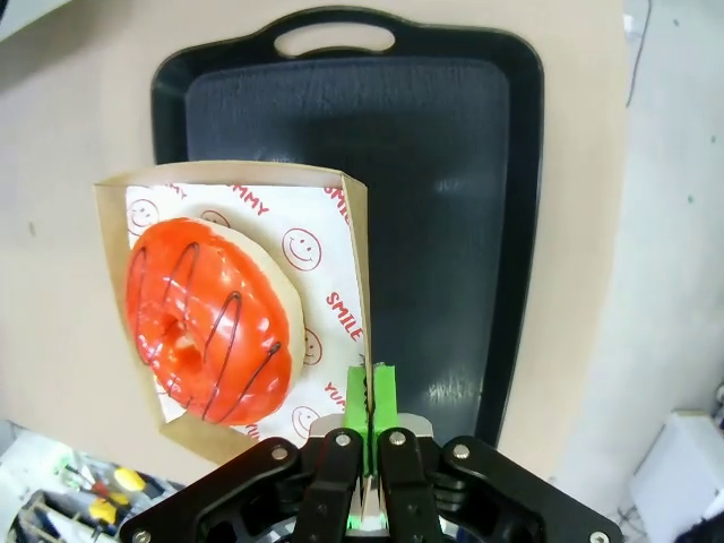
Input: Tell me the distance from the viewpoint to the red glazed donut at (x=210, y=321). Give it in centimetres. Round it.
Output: roughly 13 centimetres
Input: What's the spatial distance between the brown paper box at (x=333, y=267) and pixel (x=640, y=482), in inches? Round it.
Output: roughly 80 inches
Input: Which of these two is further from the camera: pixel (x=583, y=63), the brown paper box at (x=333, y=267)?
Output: pixel (x=583, y=63)
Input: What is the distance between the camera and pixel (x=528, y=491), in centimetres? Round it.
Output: roughly 8 centimetres
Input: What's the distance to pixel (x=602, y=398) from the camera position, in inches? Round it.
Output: roughly 53 inches
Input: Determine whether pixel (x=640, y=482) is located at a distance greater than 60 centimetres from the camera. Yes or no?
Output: yes
